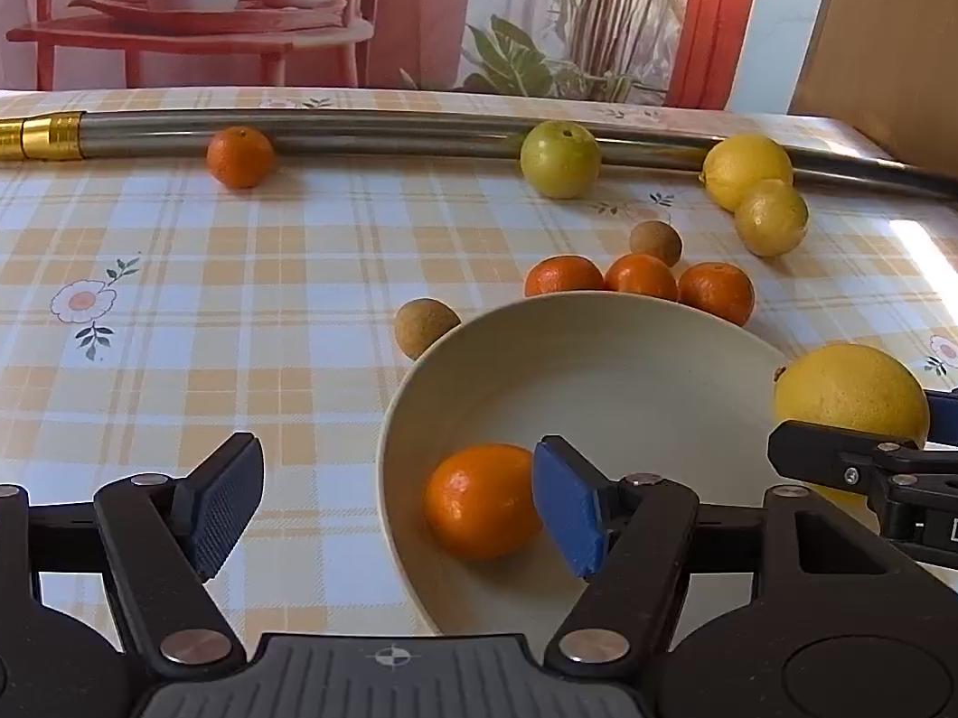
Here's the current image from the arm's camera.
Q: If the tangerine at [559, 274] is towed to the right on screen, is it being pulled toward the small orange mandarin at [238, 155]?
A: No.
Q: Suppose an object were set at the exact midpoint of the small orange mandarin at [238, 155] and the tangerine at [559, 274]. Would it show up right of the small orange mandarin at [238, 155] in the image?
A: Yes.
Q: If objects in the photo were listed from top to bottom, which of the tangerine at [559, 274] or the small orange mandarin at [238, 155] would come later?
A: The tangerine.
